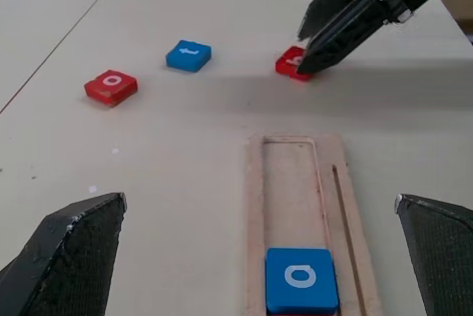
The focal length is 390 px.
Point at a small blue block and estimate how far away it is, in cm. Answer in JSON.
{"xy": [300, 273], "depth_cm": 18.1}
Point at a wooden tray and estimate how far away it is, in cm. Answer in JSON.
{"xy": [302, 205], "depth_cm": 21.9}
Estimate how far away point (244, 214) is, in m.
0.217
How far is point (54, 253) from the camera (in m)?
0.065
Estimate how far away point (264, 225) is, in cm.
20.8
